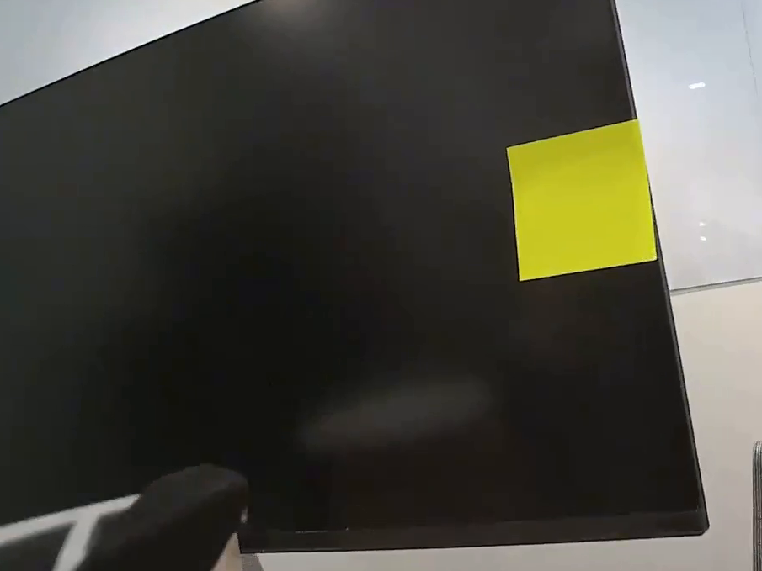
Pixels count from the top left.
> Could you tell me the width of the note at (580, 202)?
7.5 centimetres
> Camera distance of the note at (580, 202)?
43.9 centimetres
